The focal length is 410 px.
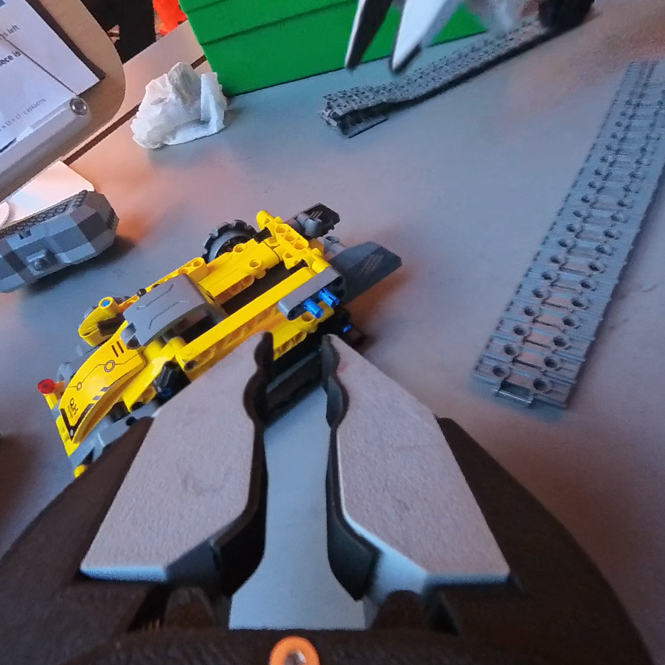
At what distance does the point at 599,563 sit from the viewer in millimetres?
137

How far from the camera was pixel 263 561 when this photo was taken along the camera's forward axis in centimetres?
15.3

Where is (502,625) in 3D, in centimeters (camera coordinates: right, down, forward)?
(2.3, 4.1, 5.5)

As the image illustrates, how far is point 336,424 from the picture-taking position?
0.103 metres

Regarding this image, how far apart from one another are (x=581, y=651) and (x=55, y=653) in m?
0.069

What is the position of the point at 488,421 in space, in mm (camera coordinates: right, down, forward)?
(64, 40, 177)

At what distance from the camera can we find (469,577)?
0.061 metres

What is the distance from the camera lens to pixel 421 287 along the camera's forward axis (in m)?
0.233

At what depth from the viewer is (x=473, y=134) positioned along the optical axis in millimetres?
317

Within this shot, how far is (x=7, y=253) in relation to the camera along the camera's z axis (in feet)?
0.908

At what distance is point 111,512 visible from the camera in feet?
0.217

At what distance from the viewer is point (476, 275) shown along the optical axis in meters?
0.231

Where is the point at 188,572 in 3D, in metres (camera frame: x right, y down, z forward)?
(-0.023, 0.038, 0.059)
